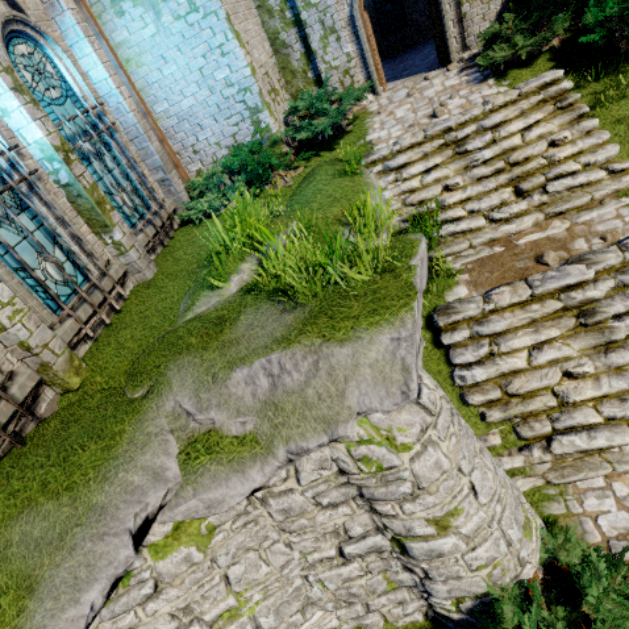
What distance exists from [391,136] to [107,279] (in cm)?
730

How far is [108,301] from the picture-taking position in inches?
293

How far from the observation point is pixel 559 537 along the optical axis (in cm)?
529

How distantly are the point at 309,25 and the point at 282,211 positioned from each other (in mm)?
5993

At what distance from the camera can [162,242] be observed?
32.7 feet

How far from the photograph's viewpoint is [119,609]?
4146 millimetres

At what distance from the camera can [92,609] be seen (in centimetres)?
326

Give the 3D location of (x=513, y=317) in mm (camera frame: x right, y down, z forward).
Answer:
(3390, 85, 7291)

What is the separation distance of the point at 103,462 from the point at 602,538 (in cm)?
645

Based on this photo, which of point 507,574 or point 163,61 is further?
point 163,61

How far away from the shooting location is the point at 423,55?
14625mm

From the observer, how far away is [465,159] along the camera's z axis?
30.7 feet

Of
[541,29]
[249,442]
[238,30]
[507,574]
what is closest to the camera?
[249,442]

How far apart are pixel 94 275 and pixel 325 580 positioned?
253 inches

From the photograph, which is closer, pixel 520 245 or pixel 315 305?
pixel 315 305

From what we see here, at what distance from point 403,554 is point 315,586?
48.5 inches

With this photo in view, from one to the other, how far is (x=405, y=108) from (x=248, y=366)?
948 centimetres

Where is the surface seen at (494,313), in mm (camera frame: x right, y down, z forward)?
(3165, 18, 7553)

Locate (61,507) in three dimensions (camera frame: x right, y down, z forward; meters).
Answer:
(-2.45, 1.87, 3.89)

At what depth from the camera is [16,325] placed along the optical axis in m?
5.52

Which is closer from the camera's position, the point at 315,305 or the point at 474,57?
the point at 315,305

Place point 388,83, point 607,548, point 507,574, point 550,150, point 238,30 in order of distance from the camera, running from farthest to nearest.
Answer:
point 388,83
point 238,30
point 550,150
point 607,548
point 507,574

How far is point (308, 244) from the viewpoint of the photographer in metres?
5.71
